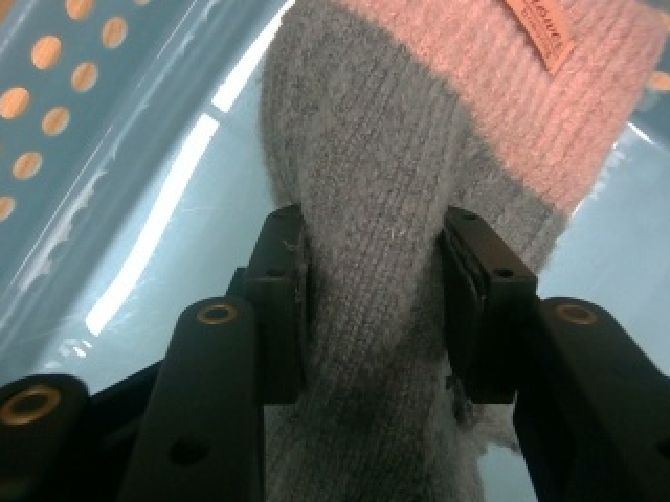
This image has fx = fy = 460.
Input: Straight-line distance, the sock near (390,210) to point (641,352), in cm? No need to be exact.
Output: ~5 cm.
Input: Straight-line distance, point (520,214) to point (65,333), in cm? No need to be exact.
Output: ~15 cm.
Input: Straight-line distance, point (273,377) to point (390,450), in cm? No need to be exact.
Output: ~3 cm.
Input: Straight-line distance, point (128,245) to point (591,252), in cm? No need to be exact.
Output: ~16 cm.
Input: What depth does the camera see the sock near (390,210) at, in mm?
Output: ~95 mm.
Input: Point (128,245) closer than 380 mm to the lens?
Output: Yes.
